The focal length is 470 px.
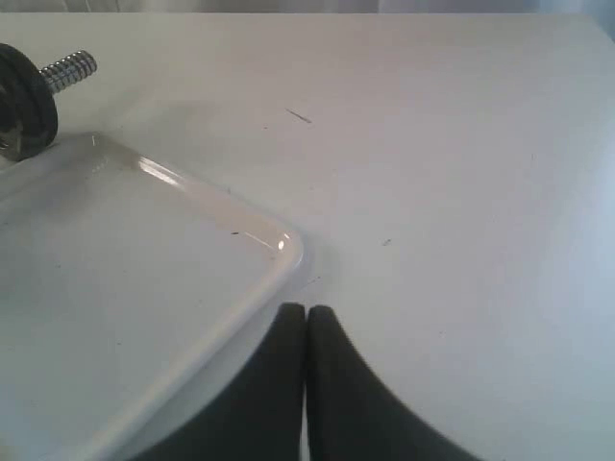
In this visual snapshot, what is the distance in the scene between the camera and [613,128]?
1.379 feet

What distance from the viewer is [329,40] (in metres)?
0.605

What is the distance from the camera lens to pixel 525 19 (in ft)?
1.983

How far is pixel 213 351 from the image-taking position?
11.06 inches

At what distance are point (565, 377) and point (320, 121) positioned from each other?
300 millimetres

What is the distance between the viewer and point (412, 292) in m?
0.302

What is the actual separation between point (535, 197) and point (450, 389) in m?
0.178

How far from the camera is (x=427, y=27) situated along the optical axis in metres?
0.612

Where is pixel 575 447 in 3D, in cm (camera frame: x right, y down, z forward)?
(12.8, 11.4, 22.8)

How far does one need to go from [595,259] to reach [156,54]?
53.9cm

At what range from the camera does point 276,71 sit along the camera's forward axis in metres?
0.551

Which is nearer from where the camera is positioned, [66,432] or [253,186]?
[66,432]

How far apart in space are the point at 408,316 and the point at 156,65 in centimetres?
45.7

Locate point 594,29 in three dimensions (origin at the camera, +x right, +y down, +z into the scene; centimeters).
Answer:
(34.5, -21.5, 57.1)

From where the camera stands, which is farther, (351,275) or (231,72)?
(231,72)

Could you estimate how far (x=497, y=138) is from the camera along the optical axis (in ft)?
1.375

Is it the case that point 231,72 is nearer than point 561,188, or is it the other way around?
point 561,188

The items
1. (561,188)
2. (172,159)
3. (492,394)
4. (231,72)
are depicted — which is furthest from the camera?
(231,72)

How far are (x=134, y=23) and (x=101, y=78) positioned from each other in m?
0.177

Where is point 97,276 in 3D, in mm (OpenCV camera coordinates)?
(-145, 47, 331)

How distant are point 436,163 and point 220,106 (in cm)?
23.4

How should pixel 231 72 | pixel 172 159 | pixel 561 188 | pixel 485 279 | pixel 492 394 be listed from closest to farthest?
pixel 492 394
pixel 485 279
pixel 561 188
pixel 172 159
pixel 231 72

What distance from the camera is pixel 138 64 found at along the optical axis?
1.949 ft
